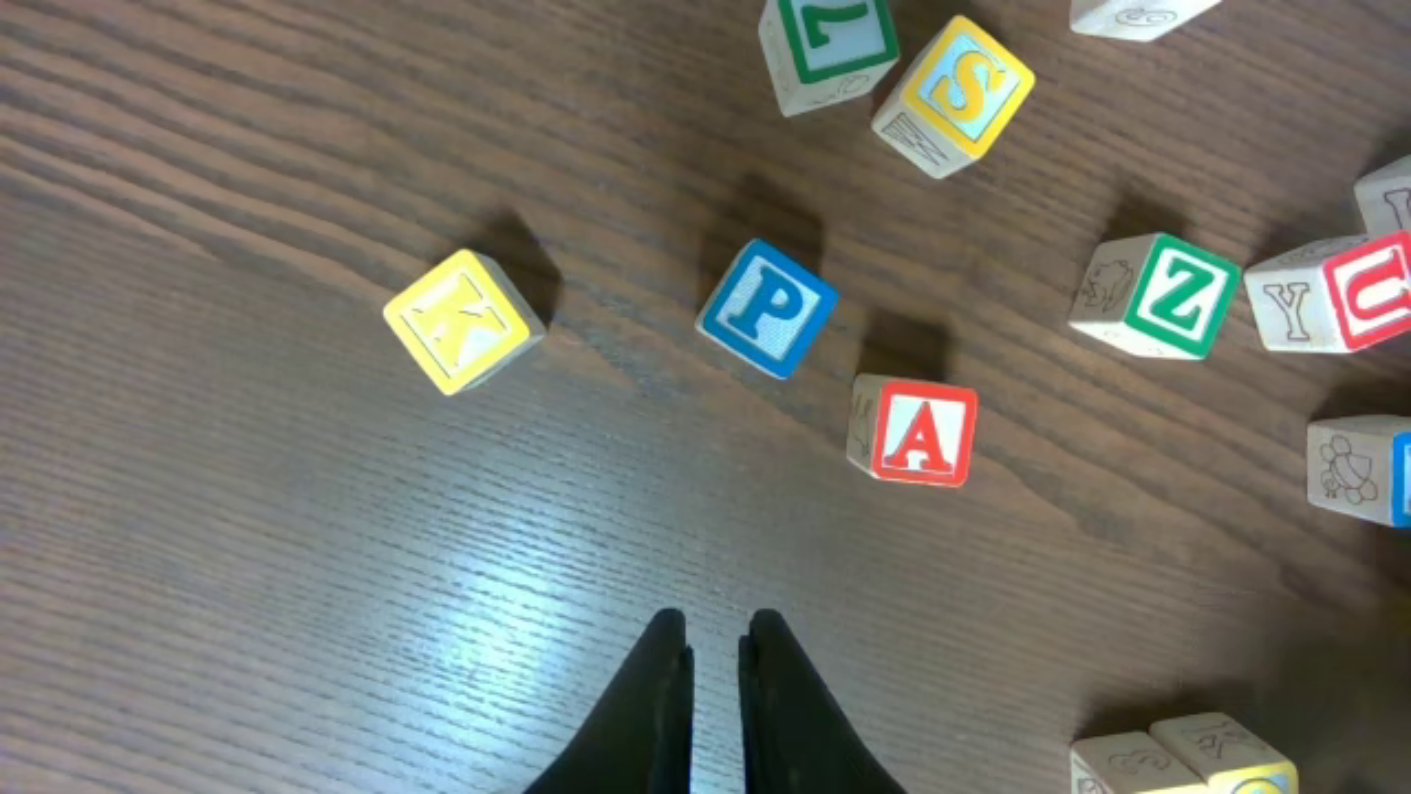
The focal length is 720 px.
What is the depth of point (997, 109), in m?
0.203
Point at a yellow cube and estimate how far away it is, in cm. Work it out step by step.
Location: (464, 320)
Edges: (415, 356), (513, 285)
Span in the image = √((513 - 415)² + (356 - 285)²) = 121 px
Physical span ≈ 3.3 cm
Depth = focal length · physical span / span in the image = 720 · 3.3 / 121 = 19.6 cm
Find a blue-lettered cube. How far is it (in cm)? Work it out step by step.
Location: (772, 301)
Edges: (739, 354), (799, 264)
Span in the image = √((799 - 739)² + (354 - 264)²) = 108 px
Physical span ≈ 3.0 cm
Depth = focal length · physical span / span in the image = 720 · 3.0 / 108 = 20.0 cm
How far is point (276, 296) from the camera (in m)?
0.221
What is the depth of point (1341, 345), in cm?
21.8
